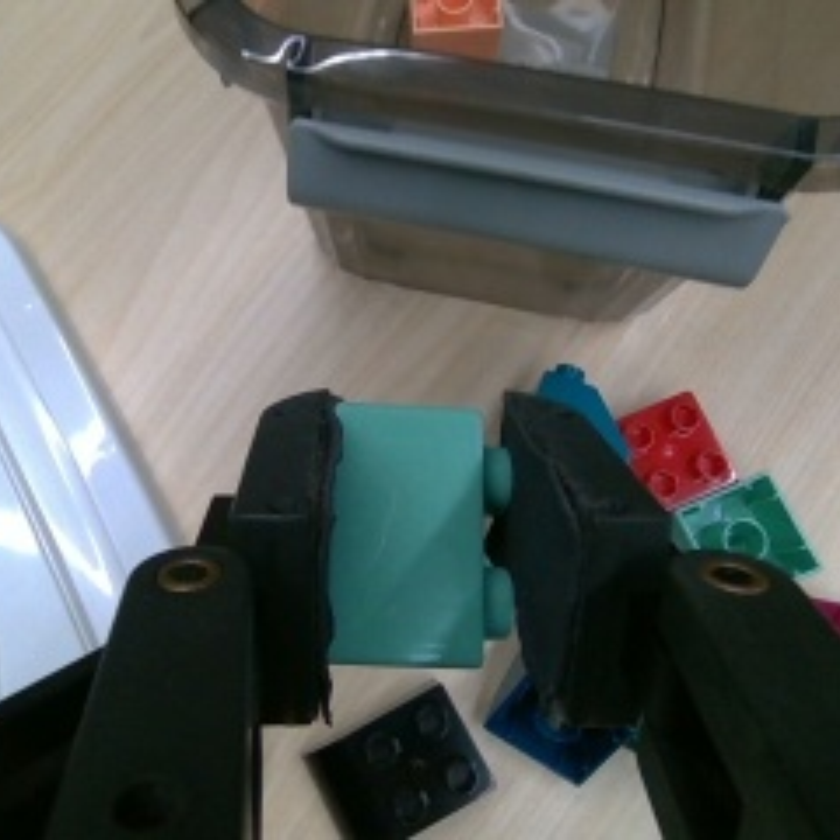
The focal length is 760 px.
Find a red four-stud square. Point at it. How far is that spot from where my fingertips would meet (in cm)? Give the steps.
Where the fingertips would meet: at (417, 470), depth ≈ 11.4 cm
Red four-stud square: at (680, 463), depth ≈ 23.1 cm
Forward = object depth − fingertip depth = 23.1 − 11.4 = 11.7 cm
Right of the fingertips ≈ 9.0 cm
Down from the fingertips ≈ 0.6 cm
Straight-line distance = √(forward² + right² + down²) = √(11.7² + 9.0² + 0.6²) = 14.8 cm
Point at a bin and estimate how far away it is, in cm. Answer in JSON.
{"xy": [551, 162], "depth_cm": 13.7}
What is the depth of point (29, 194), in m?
0.287
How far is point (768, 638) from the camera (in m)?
0.061
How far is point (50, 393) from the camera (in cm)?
25.6
